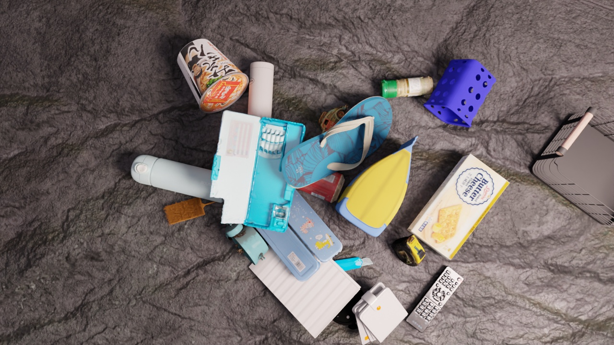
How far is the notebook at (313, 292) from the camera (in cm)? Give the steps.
Edges: (271, 248), (335, 316)
Physical size across the line of sight: about 20.3 cm
Apparent size = sqrt((335 - 271)^2 + (316 - 248)^2) = 93 px
Focal length: about 440 px
Distance from the camera = focal length * physical size / apparent size = 440 * 20.3 / 93 = 96.0 cm
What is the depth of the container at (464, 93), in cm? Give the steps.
Edges: (480, 62), (443, 122)
Physical size across the line of sight: about 14.6 cm
Apparent size = sqrt((480 - 443)^2 + (122 - 62)^2) = 70 px
Distance from the camera = focal length * physical size / apparent size = 440 * 14.6 / 70 = 91.8 cm
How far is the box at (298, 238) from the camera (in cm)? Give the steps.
Edges: (293, 194), (341, 250)
Physical size across the line of sight: about 16.0 cm
Apparent size = sqrt((341 - 293)^2 + (250 - 194)^2) = 74 px
Distance from the camera = focal length * physical size / apparent size = 440 * 16.0 / 74 = 95.1 cm
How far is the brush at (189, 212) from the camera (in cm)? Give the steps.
Edges: (166, 216), (214, 202)
Physical size across the line of sight: about 11.4 cm
Apparent size = sqrt((214 - 166)^2 + (216 - 202)^2) = 50 px
Distance from the camera = focal length * physical size / apparent size = 440 * 11.4 / 50 = 100.3 cm
